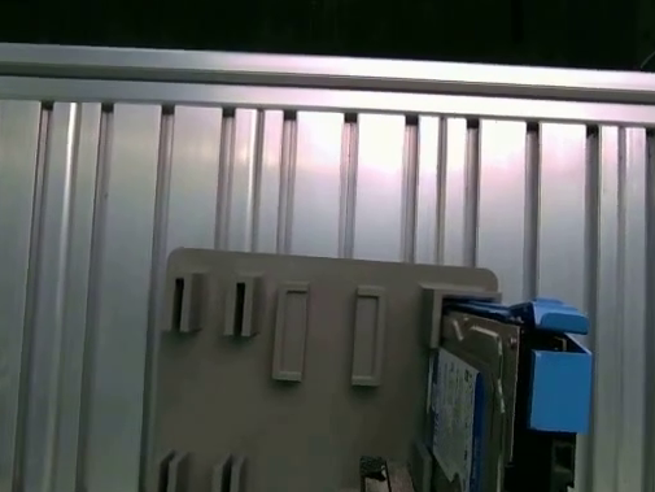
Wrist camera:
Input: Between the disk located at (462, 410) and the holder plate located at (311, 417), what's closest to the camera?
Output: disk
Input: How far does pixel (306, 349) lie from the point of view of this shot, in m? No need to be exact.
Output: 0.32
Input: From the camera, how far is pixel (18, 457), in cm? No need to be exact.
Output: 32
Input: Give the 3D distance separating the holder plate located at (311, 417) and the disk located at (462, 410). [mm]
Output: 115
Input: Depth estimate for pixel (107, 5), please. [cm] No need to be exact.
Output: 120
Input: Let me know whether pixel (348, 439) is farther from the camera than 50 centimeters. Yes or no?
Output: no
